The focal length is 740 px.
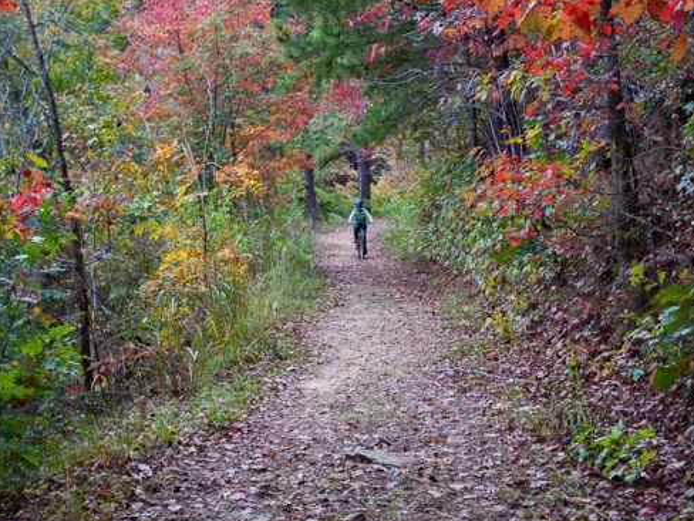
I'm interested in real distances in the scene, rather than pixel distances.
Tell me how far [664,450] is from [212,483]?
3126mm

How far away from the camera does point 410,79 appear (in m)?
12.5

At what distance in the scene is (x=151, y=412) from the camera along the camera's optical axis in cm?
712

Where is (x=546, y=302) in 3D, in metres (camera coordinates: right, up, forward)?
(2.31, -0.48, 8.66)

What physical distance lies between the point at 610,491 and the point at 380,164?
32.9m

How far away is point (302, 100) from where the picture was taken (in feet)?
54.3

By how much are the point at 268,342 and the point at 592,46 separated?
5.49 m

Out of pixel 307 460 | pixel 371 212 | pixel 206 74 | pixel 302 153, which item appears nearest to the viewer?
pixel 307 460

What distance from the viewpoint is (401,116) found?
1401cm

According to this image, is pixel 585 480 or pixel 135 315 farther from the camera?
pixel 135 315

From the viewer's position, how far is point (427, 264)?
53.5 feet

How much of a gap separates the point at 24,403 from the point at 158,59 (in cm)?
1066

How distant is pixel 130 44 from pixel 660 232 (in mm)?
12158

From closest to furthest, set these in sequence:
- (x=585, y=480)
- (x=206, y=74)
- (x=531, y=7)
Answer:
(x=531, y=7)
(x=585, y=480)
(x=206, y=74)

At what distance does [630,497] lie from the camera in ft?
15.1

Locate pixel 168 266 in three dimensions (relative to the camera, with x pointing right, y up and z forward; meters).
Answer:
(-2.23, -0.07, 9.25)

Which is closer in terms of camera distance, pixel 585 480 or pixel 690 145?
pixel 585 480

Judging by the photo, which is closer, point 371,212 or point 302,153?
point 302,153

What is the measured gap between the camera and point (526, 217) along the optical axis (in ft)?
27.5

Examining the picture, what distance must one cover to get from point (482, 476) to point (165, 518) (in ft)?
7.15

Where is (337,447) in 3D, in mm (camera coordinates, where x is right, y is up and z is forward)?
(-77, -1519, 6183)

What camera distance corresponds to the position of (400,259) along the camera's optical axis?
60.5 feet

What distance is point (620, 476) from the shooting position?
4.86 metres
